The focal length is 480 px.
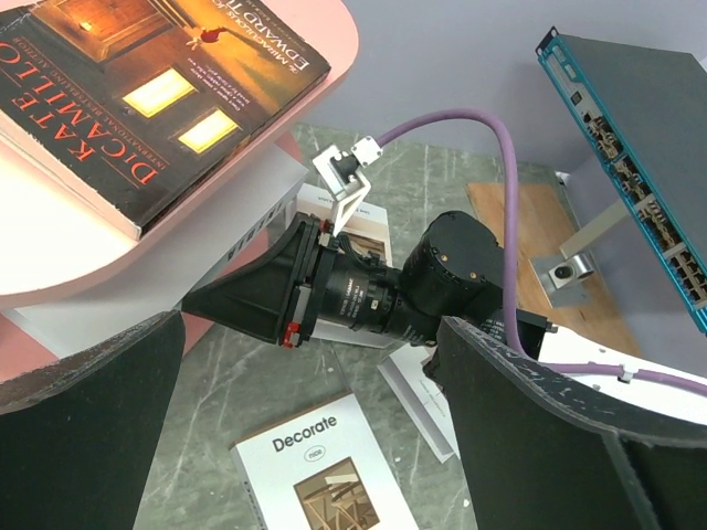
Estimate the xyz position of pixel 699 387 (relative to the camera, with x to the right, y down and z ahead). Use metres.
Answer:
(0.236, 0.083, 0.334)

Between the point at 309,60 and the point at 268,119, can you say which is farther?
the point at 309,60

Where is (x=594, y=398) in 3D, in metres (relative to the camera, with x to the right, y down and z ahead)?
(0.043, 0.024, 0.087)

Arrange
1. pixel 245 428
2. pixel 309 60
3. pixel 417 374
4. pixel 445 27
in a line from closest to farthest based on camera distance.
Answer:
1. pixel 309 60
2. pixel 245 428
3. pixel 417 374
4. pixel 445 27

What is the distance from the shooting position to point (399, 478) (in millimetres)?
603

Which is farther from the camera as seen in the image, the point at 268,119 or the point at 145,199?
the point at 268,119

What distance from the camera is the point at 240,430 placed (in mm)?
558

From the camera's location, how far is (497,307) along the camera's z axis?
0.337m

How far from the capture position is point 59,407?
7.9cm

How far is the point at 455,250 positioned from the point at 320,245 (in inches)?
3.80

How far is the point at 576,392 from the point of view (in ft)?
0.291

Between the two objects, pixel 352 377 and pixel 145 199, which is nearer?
pixel 145 199

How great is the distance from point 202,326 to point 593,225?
24.85 inches

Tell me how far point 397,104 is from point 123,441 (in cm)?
82.6

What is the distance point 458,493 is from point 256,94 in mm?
555

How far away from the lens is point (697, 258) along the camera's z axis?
536mm

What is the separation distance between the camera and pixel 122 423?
0.104 m

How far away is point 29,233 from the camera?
221 millimetres

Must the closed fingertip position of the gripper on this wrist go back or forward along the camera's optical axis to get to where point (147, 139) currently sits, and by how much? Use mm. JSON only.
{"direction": "forward", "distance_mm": 102}

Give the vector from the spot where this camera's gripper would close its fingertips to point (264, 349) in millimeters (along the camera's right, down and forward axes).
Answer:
(-103, 92, 471)

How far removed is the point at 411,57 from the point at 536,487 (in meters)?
0.783

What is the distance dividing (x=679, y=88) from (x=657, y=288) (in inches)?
14.21

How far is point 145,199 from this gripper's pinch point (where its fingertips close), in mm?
137

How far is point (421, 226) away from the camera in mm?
837

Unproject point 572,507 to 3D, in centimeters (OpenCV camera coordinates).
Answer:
(3.2, 3.5, 7.0)

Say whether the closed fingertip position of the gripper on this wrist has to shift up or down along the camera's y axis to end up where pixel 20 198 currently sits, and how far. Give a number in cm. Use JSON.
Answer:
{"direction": "up", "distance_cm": 5.2}

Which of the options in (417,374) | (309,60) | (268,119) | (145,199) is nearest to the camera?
(145,199)
